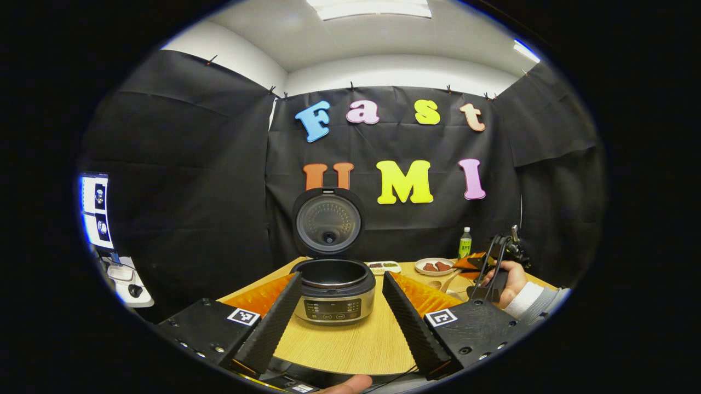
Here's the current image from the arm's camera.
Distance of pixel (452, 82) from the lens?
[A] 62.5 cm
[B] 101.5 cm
[B] 101.5 cm
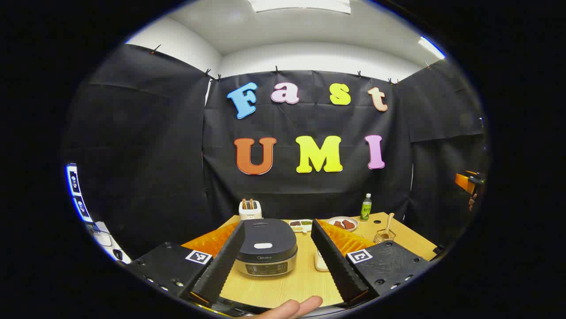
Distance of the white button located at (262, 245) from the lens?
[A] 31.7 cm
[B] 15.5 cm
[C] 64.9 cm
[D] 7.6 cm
[A] 31.7 cm
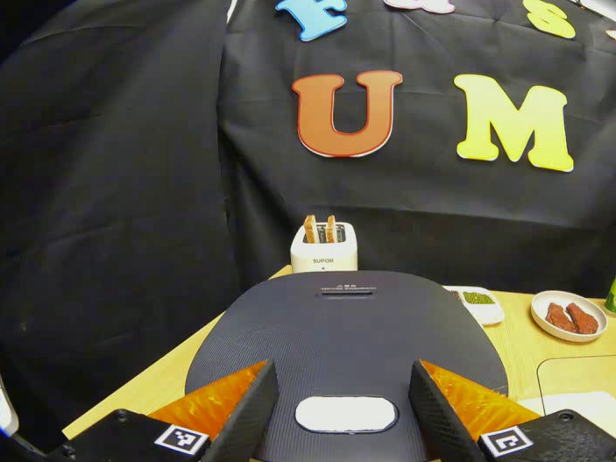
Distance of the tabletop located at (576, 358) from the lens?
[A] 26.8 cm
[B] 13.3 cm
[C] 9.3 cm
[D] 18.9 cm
[A] 26.8 cm
